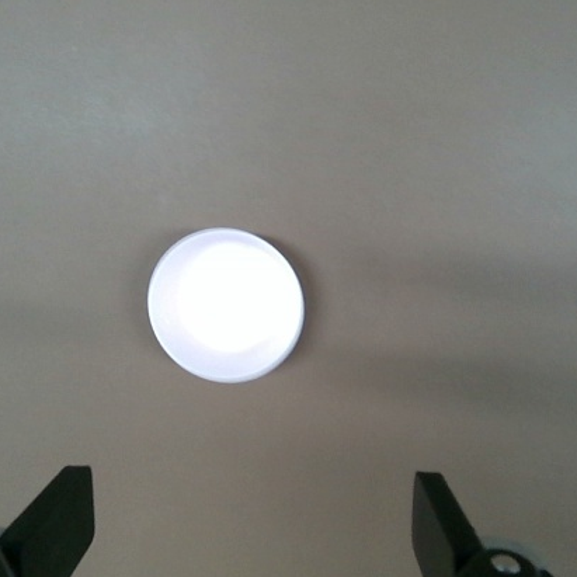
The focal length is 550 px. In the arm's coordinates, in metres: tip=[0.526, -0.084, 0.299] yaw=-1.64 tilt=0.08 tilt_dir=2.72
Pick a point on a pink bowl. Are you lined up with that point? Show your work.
Pink bowl: pixel (225, 303)
Spot straight below the gripper: (284, 319)
Offset right in the image ~ -0.049 m
Offset up in the image ~ 0.011 m
Image right, in the arm's axes = (cos(yaw), sin(yaw)) = (cos(-1.64), sin(-1.64)) = (-0.069, -0.998)
Image up, in the arm's axes = (-sin(yaw), cos(yaw)) = (0.998, -0.069)
Move = offset right * image right + offset up * image up = -0.049 * (-0.069, -0.998) + 0.011 * (0.998, -0.069) = (0.014, 0.048) m
New position = tip + move = (0.526, -0.084) + (0.014, 0.048) = (0.540, -0.036) m
Distance to move = sqrt(0.014**2 + 0.048**2) = 0.050 m
Lined up (within 0.02 m)? 0.050 >= 0.02, so no
